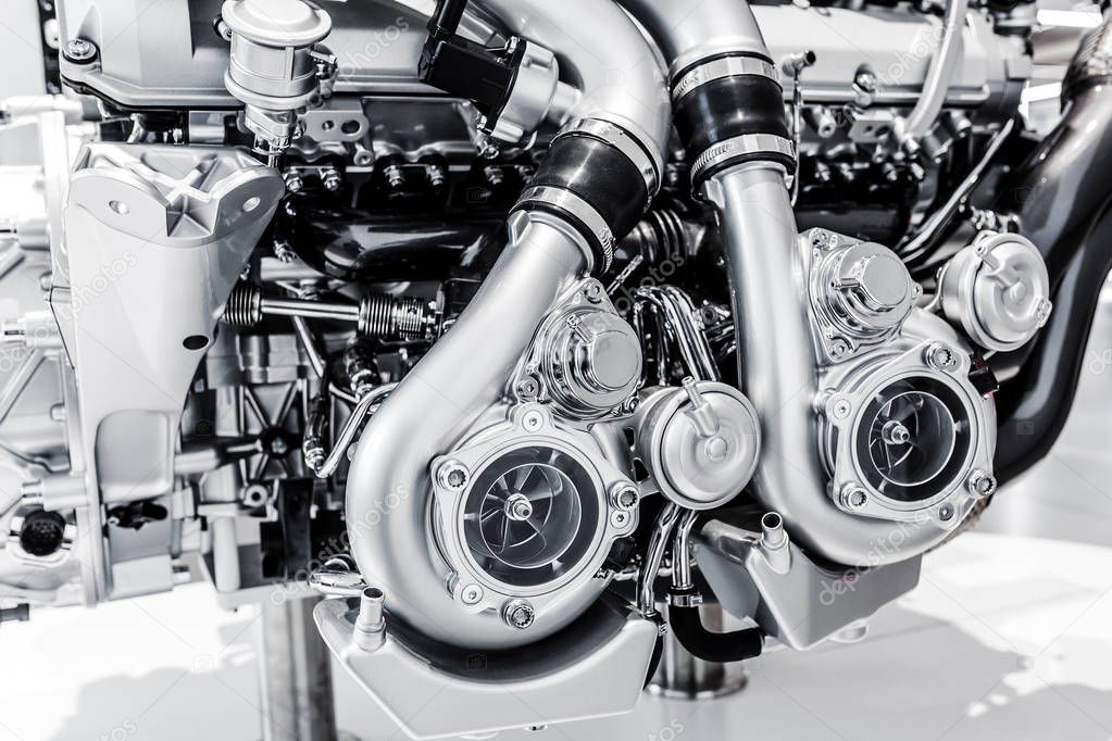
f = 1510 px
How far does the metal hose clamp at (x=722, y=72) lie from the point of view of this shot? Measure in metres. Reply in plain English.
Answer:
It's 0.997 meters away.
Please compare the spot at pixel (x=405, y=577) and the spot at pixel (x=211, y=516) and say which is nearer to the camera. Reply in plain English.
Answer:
The spot at pixel (x=405, y=577) is in front.
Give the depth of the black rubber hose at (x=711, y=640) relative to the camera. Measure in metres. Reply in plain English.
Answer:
Close to 1.035 meters.
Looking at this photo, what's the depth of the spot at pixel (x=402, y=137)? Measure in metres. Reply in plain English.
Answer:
It's roughly 1.056 meters from the lens.
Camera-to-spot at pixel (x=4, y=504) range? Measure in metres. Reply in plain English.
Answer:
1.066 meters.
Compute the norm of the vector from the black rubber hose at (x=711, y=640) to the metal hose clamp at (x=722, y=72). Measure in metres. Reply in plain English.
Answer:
Straight line: 0.385 meters.
